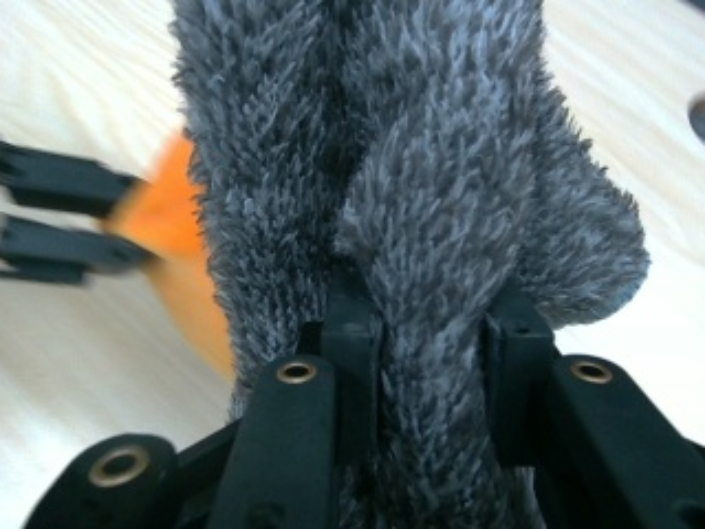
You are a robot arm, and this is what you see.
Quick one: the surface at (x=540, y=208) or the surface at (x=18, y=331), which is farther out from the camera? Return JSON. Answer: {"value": "surface at (x=18, y=331)"}
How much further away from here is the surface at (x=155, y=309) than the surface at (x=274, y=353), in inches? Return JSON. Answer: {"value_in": 5.5}
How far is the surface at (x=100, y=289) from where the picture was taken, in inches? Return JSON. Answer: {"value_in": 9.1}
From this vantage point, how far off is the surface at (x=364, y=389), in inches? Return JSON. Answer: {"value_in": 2.8}
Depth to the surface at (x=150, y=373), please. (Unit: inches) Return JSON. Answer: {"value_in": 8.5}
